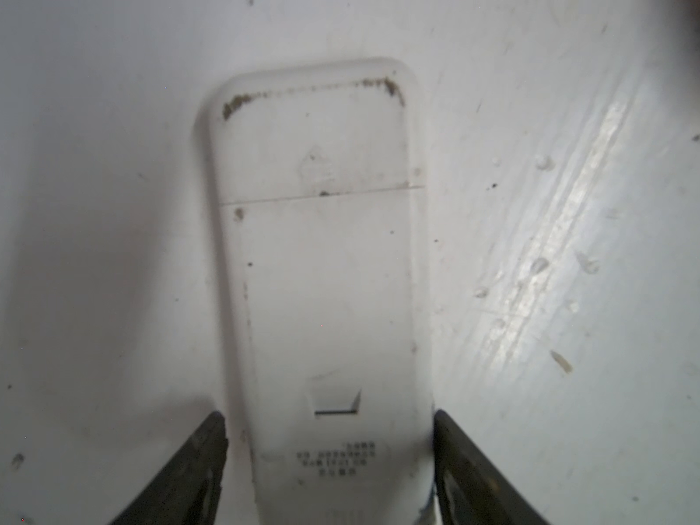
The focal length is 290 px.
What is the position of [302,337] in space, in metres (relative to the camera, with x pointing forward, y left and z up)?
(0.079, 0.013, -0.019)

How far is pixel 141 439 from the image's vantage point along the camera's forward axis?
0.10m

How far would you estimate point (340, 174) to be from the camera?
0.241 ft

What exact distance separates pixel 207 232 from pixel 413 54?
76 millimetres

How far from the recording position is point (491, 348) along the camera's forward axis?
0.10 m

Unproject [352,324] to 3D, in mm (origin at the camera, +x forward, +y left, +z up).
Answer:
(79, 0, -15)

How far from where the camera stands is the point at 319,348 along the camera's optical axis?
0.08 metres

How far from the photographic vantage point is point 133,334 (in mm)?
94

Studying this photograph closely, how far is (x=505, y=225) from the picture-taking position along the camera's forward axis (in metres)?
0.09

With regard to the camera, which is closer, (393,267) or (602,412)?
(393,267)

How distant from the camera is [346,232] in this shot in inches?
2.98

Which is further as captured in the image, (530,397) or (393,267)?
(530,397)

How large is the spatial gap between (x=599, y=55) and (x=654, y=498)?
0.414ft

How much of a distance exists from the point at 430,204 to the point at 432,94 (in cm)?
2.8

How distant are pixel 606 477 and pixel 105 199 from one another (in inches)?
7.07

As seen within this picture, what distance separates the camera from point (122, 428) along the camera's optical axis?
100 mm
